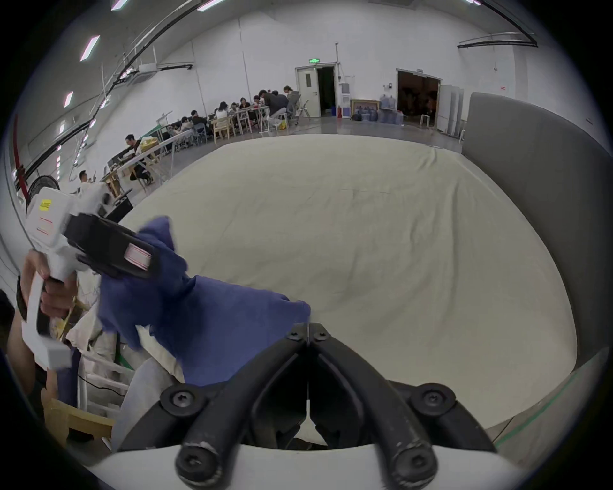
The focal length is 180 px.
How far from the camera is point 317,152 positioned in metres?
0.839

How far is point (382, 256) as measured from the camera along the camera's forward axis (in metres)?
0.342

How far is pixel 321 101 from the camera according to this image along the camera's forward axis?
542.2 cm

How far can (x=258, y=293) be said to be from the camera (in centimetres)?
29.4

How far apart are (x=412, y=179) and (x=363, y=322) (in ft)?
1.886

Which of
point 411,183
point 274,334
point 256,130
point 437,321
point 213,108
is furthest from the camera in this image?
point 213,108

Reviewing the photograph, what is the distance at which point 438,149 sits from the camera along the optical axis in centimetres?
91.3

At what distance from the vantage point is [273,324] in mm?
190

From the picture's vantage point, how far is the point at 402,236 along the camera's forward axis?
1.229ft

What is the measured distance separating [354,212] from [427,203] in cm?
24.6

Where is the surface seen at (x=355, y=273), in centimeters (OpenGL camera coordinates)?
(9.1, -5.1, -32.2)

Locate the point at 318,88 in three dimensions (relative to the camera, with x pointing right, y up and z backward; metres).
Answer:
(0.434, 5.657, -4.924)

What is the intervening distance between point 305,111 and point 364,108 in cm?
212.1

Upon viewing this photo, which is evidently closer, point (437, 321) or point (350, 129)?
point (437, 321)

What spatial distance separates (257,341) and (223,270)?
0.731 ft

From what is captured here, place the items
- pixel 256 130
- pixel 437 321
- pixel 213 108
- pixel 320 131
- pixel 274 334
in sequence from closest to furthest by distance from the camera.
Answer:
pixel 274 334
pixel 437 321
pixel 320 131
pixel 256 130
pixel 213 108

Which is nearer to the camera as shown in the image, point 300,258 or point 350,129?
point 300,258

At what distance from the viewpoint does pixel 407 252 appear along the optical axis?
342mm

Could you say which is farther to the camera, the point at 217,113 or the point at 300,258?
the point at 217,113

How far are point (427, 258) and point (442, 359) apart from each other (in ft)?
0.676

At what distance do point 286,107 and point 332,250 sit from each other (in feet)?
16.724

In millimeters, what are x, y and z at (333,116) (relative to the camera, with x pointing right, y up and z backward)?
(1037, 4875, -5718)

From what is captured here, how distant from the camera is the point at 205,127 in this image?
4.393 meters
